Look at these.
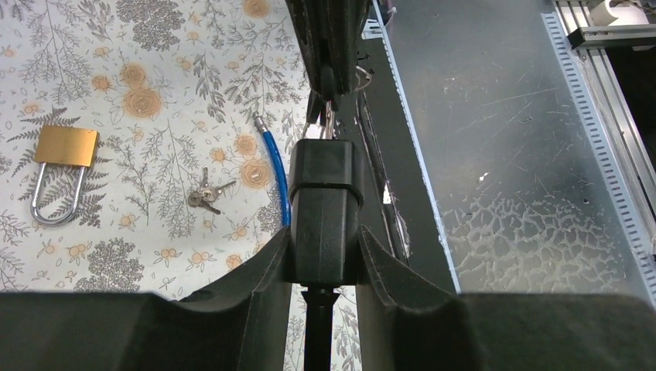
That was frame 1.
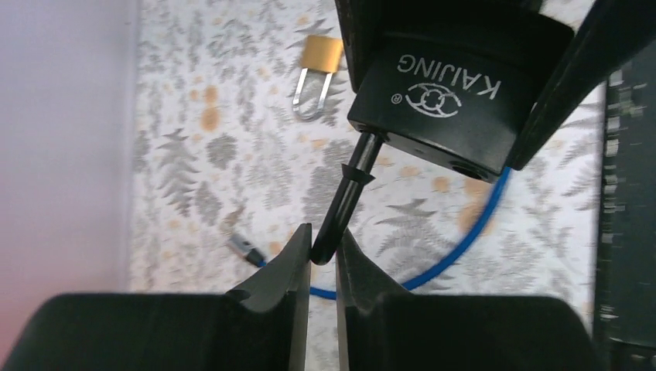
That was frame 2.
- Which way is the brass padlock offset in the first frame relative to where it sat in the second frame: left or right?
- left
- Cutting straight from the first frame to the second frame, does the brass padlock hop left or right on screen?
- right
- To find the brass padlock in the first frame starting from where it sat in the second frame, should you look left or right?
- left
